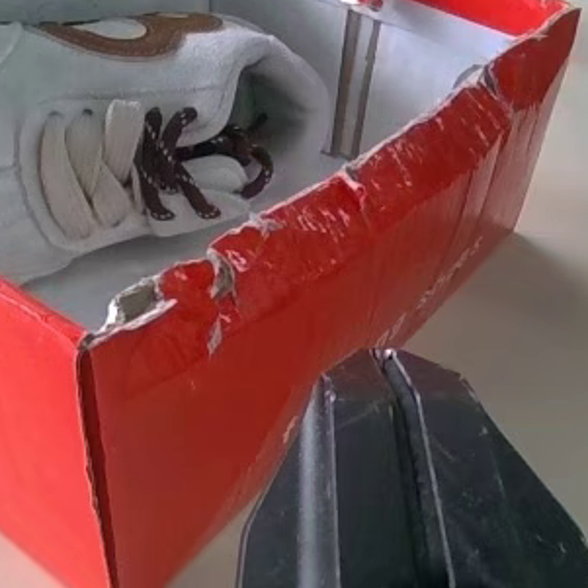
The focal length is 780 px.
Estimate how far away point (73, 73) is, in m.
0.211
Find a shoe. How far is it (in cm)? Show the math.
Pixel: (38, 143)
Edges: (64, 25), (77, 257)
Span in pixels = √((77 - 64)² + (257 - 25)²) = 232 px
Actual span ≈ 6.6 cm
Distance = focal length · actual span / span in pixels = 780 · 6.6 / 232 = 22.2 cm
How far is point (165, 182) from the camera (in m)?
0.222
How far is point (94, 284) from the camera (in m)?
0.216
